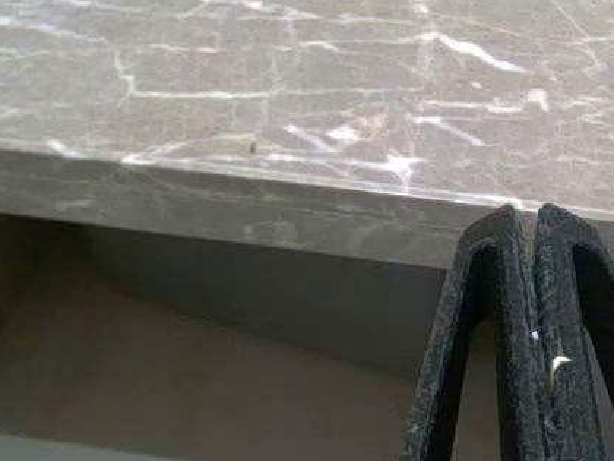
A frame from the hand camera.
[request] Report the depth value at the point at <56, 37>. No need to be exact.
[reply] about 17 in
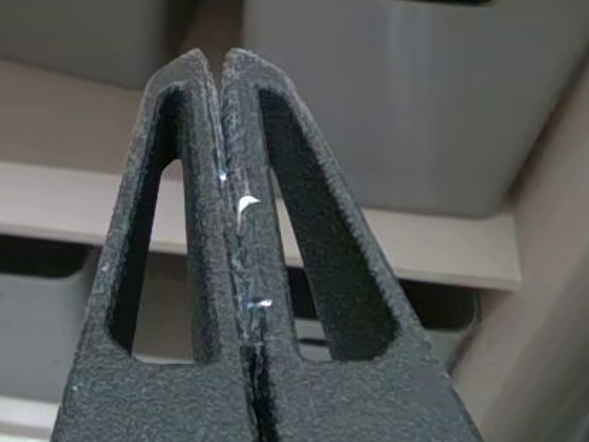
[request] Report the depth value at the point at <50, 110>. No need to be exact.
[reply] about 34 in
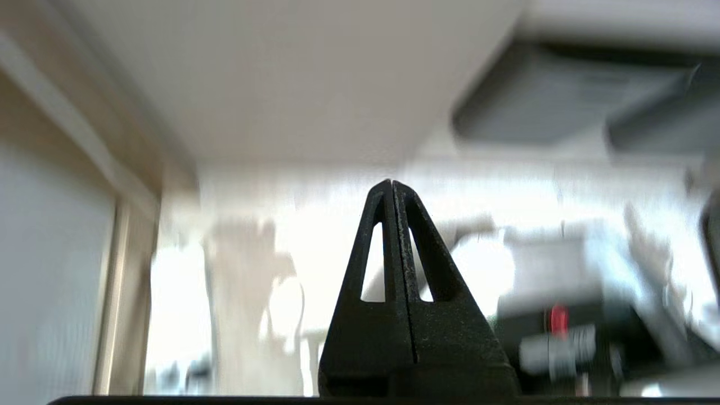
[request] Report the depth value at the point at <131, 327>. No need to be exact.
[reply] about 23 in
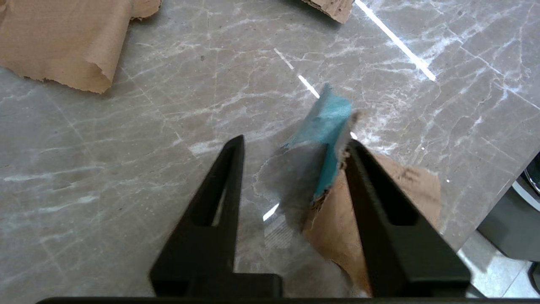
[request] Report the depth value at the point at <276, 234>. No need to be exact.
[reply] about 6 in
